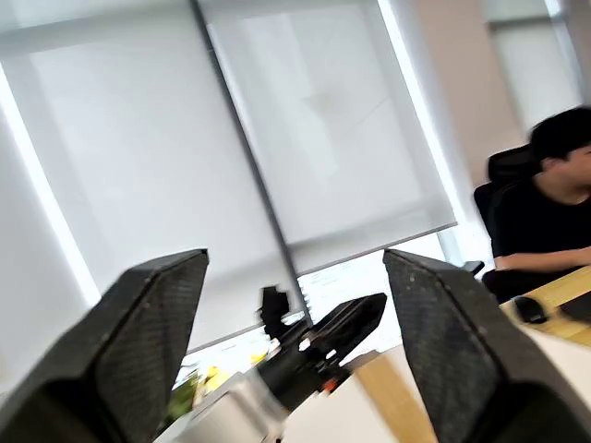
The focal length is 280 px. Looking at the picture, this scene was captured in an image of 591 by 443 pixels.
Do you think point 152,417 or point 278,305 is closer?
point 152,417

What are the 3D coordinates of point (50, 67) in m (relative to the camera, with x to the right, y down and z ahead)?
(-1.146, -0.799, 1.297)

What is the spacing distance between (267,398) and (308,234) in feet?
4.593

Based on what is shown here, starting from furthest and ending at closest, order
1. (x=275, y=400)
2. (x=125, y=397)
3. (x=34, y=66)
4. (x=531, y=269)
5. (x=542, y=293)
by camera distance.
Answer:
(x=34, y=66) > (x=531, y=269) > (x=542, y=293) > (x=275, y=400) > (x=125, y=397)

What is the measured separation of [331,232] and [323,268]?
216 millimetres

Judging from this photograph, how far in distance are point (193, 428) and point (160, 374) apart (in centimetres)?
18.4

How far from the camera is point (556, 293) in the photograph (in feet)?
2.265

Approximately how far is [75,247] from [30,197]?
28.9 cm

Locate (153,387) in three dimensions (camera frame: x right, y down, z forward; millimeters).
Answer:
(-33, 35, 66)

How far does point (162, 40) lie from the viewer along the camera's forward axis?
4.613 feet

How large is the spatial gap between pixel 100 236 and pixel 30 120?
2.012 feet

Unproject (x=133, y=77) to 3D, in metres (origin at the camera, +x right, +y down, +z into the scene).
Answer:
(-0.789, -0.783, 1.374)

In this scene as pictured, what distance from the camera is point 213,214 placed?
145.1 centimetres

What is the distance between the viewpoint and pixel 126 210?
135.9cm

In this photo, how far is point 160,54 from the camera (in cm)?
140.2

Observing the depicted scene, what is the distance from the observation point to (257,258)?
150.4 cm

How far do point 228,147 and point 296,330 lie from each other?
1.400m

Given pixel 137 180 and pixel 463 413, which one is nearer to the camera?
pixel 463 413

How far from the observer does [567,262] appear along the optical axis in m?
0.826

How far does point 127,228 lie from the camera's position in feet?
4.468

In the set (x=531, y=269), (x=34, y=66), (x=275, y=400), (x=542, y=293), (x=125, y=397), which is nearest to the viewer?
(x=125, y=397)

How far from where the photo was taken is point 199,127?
1.440m

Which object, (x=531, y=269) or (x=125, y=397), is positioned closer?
(x=125, y=397)
